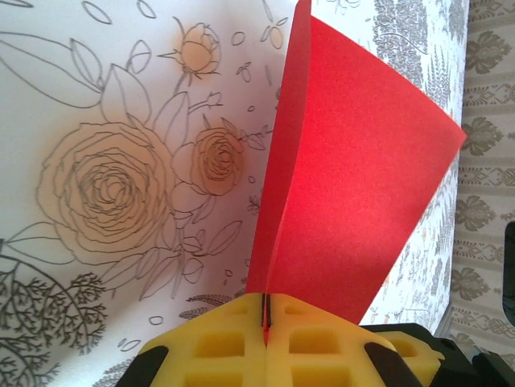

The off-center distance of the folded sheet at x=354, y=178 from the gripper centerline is 3.2 centimetres to the right.
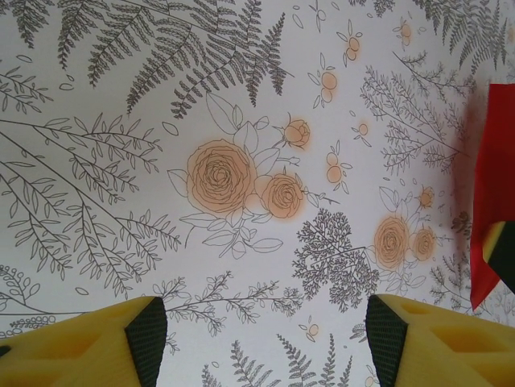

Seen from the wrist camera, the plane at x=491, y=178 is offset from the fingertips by 19.9 centimetres to the right.
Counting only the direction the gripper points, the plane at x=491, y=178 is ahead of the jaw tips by 18.0 centimetres.
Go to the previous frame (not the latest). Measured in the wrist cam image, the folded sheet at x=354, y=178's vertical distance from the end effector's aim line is 2.7 centimetres up.
